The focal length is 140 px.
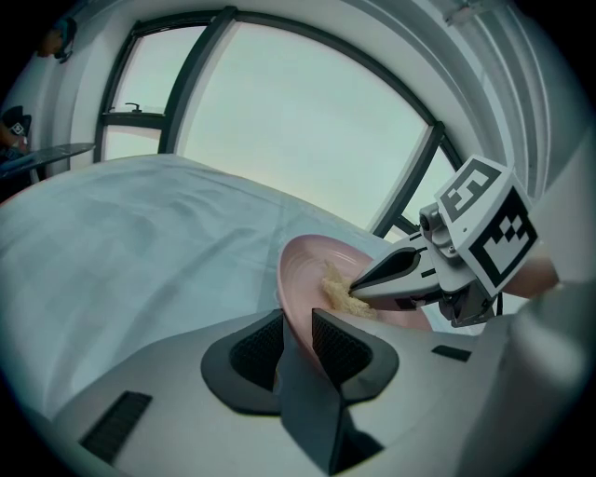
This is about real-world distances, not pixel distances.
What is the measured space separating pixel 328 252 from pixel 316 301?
111 mm

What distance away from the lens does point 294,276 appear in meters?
0.17

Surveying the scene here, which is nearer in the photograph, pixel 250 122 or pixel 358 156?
pixel 250 122

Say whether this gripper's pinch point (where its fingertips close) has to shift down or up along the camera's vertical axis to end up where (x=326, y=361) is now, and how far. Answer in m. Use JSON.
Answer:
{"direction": "down", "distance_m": 0.033}

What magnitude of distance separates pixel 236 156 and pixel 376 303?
3.225 feet

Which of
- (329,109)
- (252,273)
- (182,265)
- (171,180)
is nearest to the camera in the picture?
(182,265)

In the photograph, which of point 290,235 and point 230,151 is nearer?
point 290,235

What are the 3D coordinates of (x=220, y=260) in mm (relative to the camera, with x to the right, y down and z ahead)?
(-86, 24, 143)

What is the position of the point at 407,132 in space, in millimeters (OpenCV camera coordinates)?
(800, -775, 718)

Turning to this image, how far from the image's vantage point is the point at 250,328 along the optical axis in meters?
0.07

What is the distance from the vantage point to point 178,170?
1.026 feet

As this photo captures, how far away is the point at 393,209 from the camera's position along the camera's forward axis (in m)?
0.93

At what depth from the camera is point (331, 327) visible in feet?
0.27

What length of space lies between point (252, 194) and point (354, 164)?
0.77m

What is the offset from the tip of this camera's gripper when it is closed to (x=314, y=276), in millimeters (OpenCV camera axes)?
(15, -1, 80)

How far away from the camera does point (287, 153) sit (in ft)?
2.56

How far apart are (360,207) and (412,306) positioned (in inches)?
39.21

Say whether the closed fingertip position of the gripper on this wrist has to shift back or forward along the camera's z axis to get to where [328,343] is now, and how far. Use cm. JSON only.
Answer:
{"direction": "back", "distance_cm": 2.8}

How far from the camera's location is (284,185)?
881mm

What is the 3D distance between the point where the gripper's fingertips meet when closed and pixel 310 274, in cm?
8.1

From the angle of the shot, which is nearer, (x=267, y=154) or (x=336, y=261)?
(x=336, y=261)

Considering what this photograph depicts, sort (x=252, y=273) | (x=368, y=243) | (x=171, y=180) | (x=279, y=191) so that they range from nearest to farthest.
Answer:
1. (x=252, y=273)
2. (x=171, y=180)
3. (x=368, y=243)
4. (x=279, y=191)

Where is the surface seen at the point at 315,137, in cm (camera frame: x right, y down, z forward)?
(10.7, -62.0, 74.4)

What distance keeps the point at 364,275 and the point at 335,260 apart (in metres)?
0.08

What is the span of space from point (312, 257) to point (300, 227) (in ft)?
0.41

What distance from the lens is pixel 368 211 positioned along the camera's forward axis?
1.01 meters

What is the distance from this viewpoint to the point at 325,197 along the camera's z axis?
93.9cm
